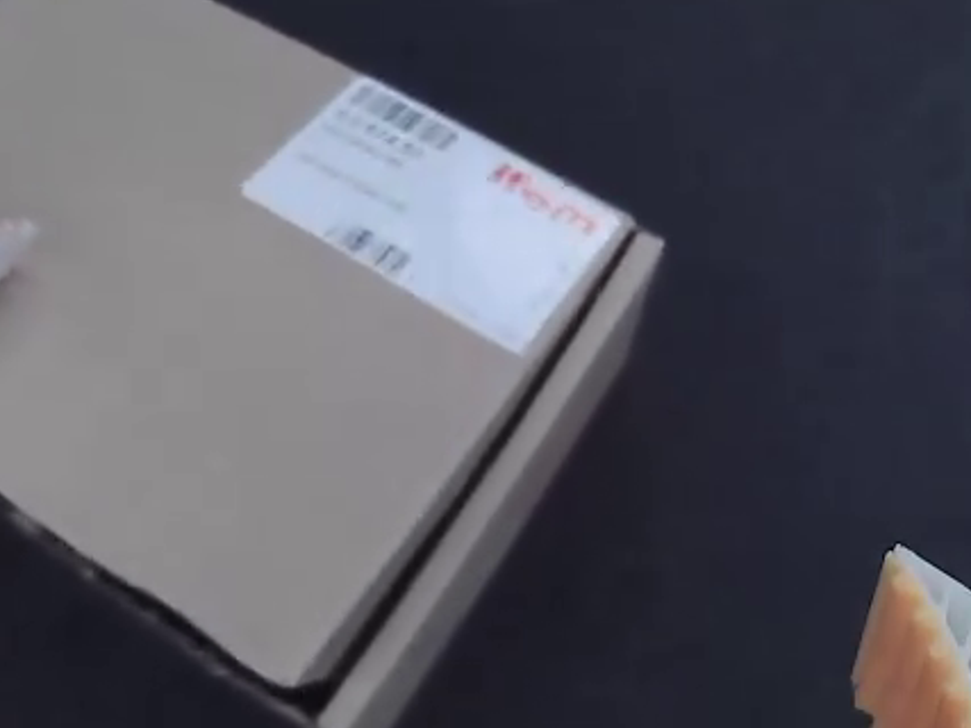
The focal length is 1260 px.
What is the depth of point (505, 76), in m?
0.380
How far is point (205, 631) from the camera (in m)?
0.240
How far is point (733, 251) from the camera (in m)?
0.357
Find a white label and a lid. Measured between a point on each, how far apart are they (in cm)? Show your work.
White label: at (440, 210), depth ≈ 26.6 cm
Lid: at (203, 337), depth ≈ 26.0 cm
Gap in the image plane ≈ 5.7 cm
Depth gap = 26.6 - 26.0 = 0.6 cm
Straight-line distance = sqrt(gap in the image plane^2 + depth gap^2) = sqrt(5.7^2 + 0.6^2) = 5.7 cm
